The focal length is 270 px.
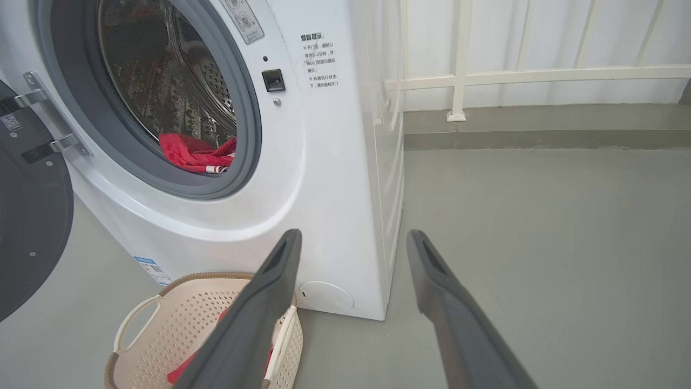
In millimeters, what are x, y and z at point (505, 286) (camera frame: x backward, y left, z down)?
(-510, -313, 175)

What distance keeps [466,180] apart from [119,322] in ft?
3.182

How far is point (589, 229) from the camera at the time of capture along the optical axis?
58.3 centimetres

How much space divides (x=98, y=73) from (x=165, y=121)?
0.165 meters

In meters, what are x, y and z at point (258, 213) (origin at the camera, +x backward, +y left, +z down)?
(-0.399, 0.129, 0.026)

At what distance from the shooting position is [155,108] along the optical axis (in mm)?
514

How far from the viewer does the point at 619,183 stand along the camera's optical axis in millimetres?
686

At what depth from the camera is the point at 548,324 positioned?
0.439 m

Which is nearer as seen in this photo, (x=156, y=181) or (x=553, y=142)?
(x=156, y=181)

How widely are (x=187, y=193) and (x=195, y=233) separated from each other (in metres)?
0.081

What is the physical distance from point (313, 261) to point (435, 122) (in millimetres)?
805

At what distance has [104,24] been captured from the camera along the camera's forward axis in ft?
1.166

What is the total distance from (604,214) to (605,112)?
529mm

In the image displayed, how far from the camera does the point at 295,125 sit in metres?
0.292

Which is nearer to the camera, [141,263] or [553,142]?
[141,263]

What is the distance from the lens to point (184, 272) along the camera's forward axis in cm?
55.1

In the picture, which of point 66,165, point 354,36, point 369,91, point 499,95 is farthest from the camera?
point 499,95

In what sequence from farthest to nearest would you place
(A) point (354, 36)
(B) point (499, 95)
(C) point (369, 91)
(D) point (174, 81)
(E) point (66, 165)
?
1. (B) point (499, 95)
2. (D) point (174, 81)
3. (E) point (66, 165)
4. (C) point (369, 91)
5. (A) point (354, 36)

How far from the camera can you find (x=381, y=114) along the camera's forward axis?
0.334 metres

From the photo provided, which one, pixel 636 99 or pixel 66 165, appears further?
pixel 636 99

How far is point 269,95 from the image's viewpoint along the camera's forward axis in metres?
0.282

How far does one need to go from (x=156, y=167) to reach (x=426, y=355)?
539 millimetres

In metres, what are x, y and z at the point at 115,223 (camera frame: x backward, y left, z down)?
(-0.497, 0.440, 0.052)
